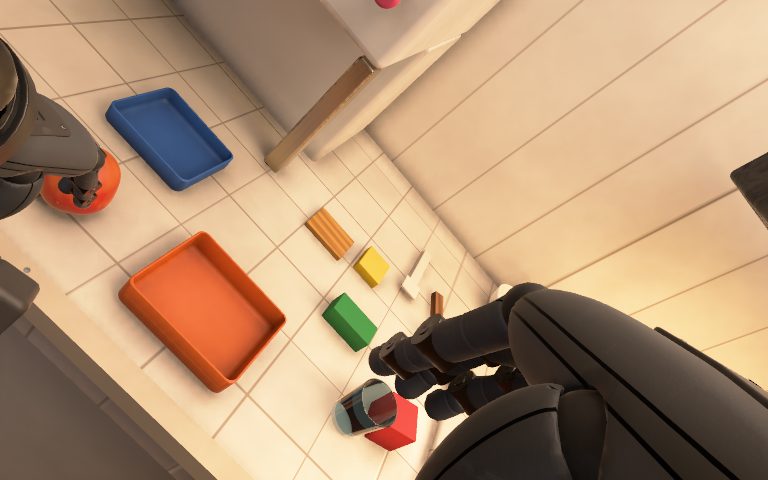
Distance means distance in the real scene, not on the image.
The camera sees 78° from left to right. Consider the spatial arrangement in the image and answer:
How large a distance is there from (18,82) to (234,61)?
68.9cm

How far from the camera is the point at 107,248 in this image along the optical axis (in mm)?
511

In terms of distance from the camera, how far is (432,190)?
3.561 ft

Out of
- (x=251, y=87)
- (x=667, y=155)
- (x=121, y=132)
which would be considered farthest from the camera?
(x=667, y=155)

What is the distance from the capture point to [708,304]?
995 millimetres

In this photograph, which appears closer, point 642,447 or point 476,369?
point 642,447

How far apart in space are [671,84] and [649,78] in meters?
0.04

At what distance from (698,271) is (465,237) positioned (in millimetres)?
476

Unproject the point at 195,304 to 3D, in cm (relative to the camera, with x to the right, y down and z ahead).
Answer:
(-21.5, 7.4, 54.6)

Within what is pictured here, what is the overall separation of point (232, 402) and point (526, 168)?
0.74m

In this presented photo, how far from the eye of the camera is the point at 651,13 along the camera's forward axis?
80.8 cm

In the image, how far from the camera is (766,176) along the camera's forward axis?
70.1 centimetres

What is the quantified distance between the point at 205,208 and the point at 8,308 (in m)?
0.50

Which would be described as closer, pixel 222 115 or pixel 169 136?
pixel 169 136

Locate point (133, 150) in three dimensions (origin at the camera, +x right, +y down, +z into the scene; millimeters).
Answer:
(-314, -112, 600)

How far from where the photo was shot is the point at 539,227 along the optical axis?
104.1 cm

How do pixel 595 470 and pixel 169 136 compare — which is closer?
pixel 595 470

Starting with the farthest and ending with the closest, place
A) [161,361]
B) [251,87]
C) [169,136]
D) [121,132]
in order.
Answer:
1. [251,87]
2. [169,136]
3. [121,132]
4. [161,361]

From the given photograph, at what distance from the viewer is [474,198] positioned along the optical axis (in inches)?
41.75

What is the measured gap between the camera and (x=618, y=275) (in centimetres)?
103.1

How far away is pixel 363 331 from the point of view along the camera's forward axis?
2.240ft

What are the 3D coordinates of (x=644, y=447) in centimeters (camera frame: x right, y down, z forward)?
(3.4, 2.7, 6.2)

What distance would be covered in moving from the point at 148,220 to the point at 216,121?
0.778ft
